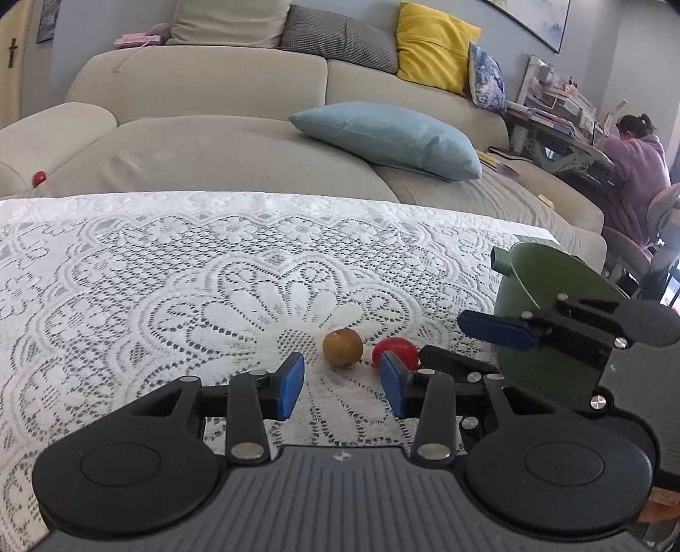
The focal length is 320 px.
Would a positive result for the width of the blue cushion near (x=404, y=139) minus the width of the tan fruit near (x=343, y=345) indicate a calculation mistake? no
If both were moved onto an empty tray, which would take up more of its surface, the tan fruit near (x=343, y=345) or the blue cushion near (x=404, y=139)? the blue cushion
